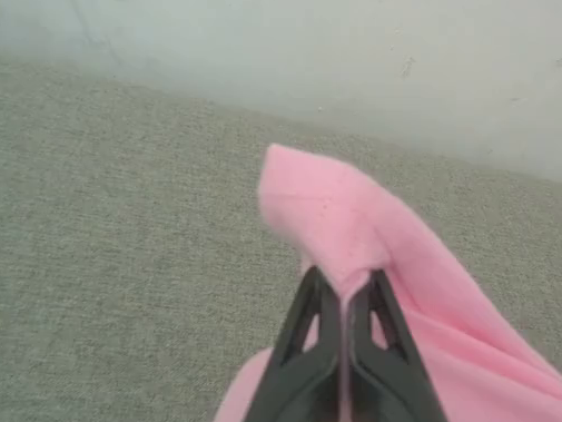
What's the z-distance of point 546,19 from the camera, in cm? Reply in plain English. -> The distance from the camera to point 546,19 is 40.8 centimetres.
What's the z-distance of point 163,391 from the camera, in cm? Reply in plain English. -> The distance from the camera to point 163,391 is 22.2 centimetres.
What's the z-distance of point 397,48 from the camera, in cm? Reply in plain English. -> The distance from the camera to point 397,48 is 44.4 centimetres.
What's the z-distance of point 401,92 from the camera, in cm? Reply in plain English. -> The distance from the camera to point 401,92 is 48.1 centimetres.
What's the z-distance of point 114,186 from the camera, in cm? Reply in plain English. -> The distance from the camera to point 114,186 is 28.8 centimetres.
